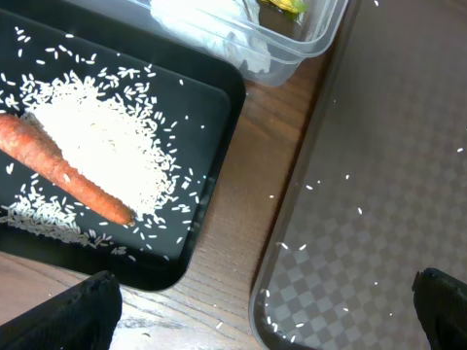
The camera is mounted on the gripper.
Can you tell me the distance from the gripper's fingers to the black tray at 205,98?
A) 157 mm
B) 318 mm
C) 224 mm
=> C) 224 mm
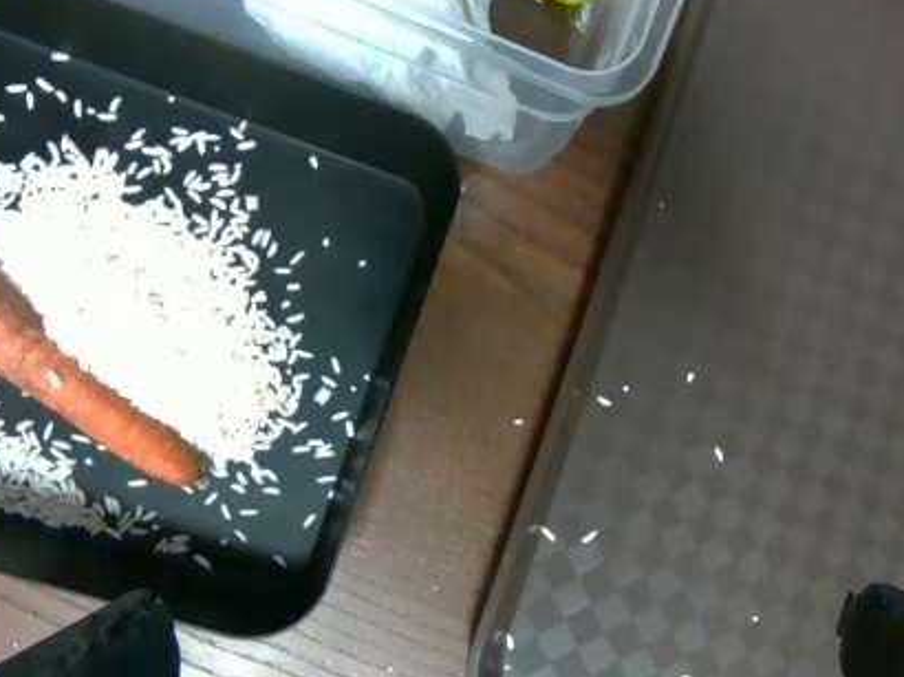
Can you tell me the distance from the gripper's fingers to the black tray at 373,199?
A) 223 mm
B) 119 mm
=> A) 223 mm
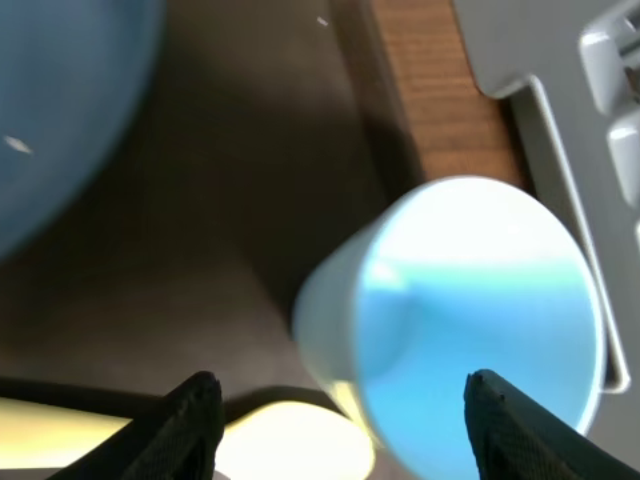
Can you tell me the distance from the gripper's fingers to the light-blue cup?
A) 72 mm
B) 131 mm
=> A) 72 mm
